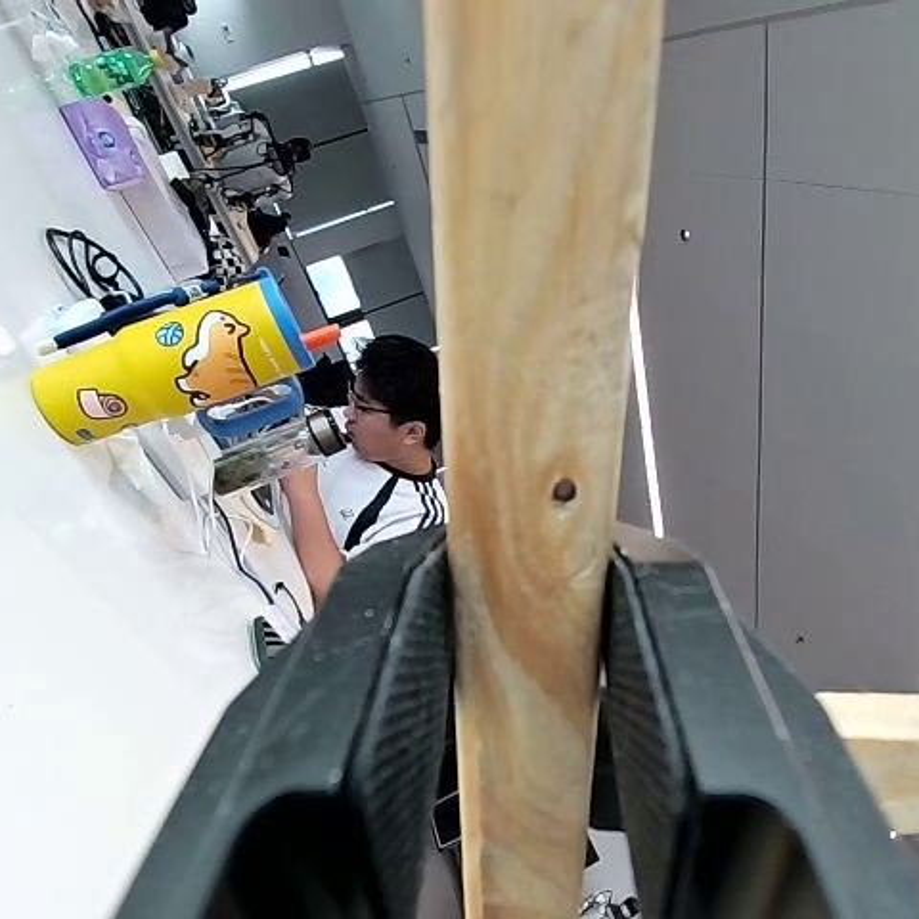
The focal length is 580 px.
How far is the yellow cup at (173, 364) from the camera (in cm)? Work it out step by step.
Real size ≈ 21.2 cm
Endpoints: (44, 418), (292, 316)
Size in the image = √((292 - 44)² + (418 - 316)²) = 268 px
Distance = focal length · real size / size in the image = 580 · 21.2 / 268 = 45.9 cm
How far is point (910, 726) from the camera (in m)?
0.100
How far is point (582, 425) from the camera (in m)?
0.070
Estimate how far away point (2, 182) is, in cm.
58.6
